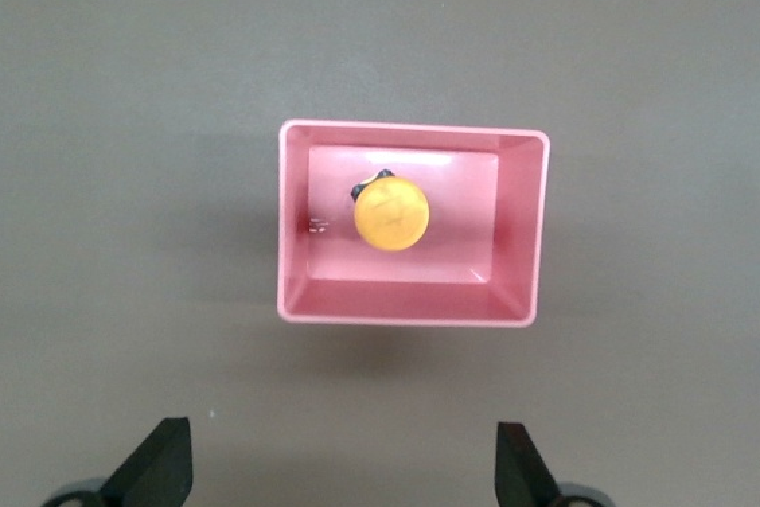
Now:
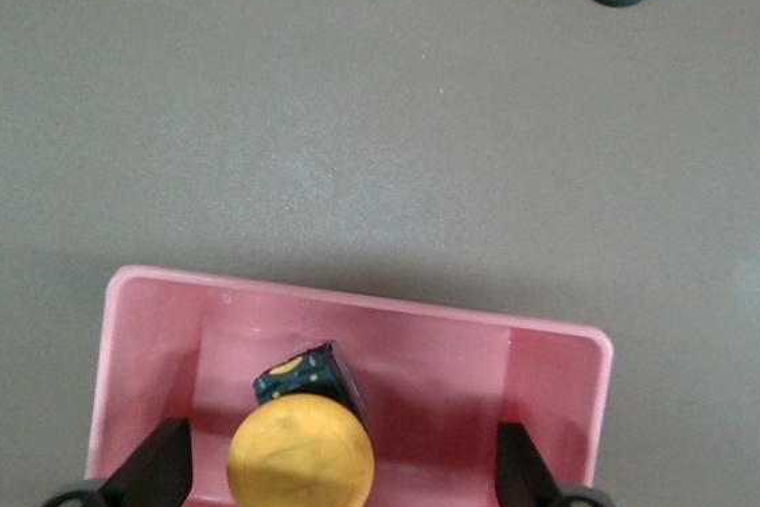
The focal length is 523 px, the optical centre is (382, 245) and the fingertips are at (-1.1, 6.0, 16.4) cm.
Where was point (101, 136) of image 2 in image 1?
[228, 57]
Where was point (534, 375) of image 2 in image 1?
[511, 175]
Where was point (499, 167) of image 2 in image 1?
[483, 52]
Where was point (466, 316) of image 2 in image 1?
[471, 131]
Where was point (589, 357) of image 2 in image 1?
[537, 149]
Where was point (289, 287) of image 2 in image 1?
[374, 122]
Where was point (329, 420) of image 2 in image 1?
[405, 186]
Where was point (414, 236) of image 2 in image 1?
[432, 102]
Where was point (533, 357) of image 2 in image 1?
[510, 165]
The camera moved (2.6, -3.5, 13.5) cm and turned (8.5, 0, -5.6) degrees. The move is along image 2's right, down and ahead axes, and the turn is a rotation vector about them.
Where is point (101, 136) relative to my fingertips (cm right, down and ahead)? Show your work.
Same point in image 1: (228, 57)
Lens distortion: small
With the camera's turn undone = (228, 57) rotated by (-8.5, 0, 5.6) degrees = (249, 127)
Shift in x = 249 - 101 = 148 px
Pixels from centre = 249 - 382 = -133 px
Depth = (focal length * move right - pixels from centre * move ahead) / shift = (523 * 2.6 - (-133) * 13.5) / 148 = (1359.8 - (-1795.5)) / 148 = 3155.3 / 148 = 21.3 cm
Right of the camera = (x - centre x) * depth / focal length = (101 - 382) * 21.3 / 523 = -11.4 cm
Down from the camera = (y - centre y) * depth / focal length = (136 - 245) * 21.3 / 523 = -4.4 cm
From the fingertips = (right, down, depth) - fingertips = (-11.4, -4.4, 21.3) - (-1.1, 6.0, 16.4) = (-10.3, -10.4, 4.9) cm
Would closing now pinch that exact spot? no
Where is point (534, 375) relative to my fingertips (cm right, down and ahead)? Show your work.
Same point in image 1: (511, 175)
Lens distortion: small
With the camera's turn undone = (511, 175) rotated by (-8.5, 0, 5.6) degrees = (512, 266)
Shift in y = 266 - 375 = -109 px
Pixels from centre = 266 - 245 = 21 px
Depth = (focal length * move down - pixels from centre * move ahead) / shift = (523 * (-3.5) - 21 * 13.5) / (-109) = (-1830.5 - 283.5) / (-109) = -2114 / (-109) = 19.4 cm
Right of the camera = (x - centre x) * depth / focal length = (534 - 382) * 19.4 / 523 = 5.6 cm
Down from the camera = (y - centre y) * depth / focal length = (375 - 245) * 19.4 / 523 = 4.8 cm
From the fingertips = (right, down, depth) - fingertips = (5.6, 4.8, 19.4) - (-1.1, 6.0, 16.4) = (6.7, -1.2, 3.0) cm
Would closing now pinch that exact spot? no
